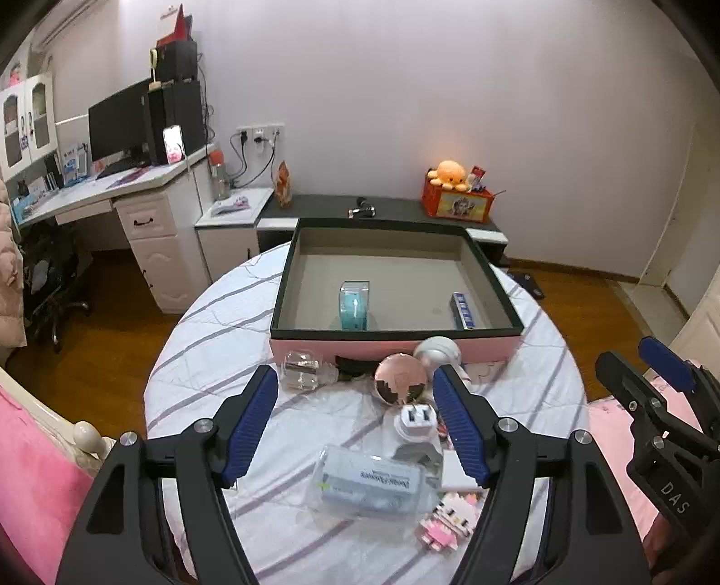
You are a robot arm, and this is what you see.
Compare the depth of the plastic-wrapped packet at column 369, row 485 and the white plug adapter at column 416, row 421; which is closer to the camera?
The plastic-wrapped packet.

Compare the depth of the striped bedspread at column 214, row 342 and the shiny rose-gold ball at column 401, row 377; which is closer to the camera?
The shiny rose-gold ball.

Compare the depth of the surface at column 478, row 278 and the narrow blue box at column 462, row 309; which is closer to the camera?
The narrow blue box at column 462, row 309.

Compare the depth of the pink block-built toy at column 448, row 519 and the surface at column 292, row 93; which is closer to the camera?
The pink block-built toy at column 448, row 519.

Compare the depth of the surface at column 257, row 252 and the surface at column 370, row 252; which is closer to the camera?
The surface at column 370, row 252.

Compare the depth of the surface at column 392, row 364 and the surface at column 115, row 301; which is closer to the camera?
The surface at column 392, row 364.

